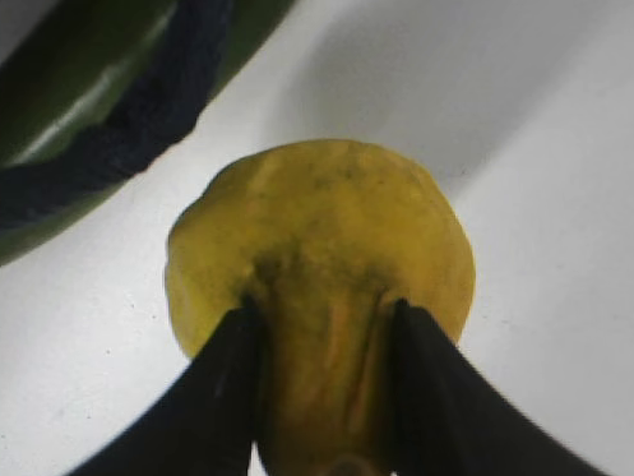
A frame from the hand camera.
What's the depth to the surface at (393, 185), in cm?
approximately 12.4 cm
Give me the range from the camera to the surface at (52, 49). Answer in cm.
approximately 15.9 cm
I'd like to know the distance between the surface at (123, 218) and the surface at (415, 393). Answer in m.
approximately 0.149 m
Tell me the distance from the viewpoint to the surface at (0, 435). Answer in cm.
approximately 25.2 cm
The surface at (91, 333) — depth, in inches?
approximately 9.2 in
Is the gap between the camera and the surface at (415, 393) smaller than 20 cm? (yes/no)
yes
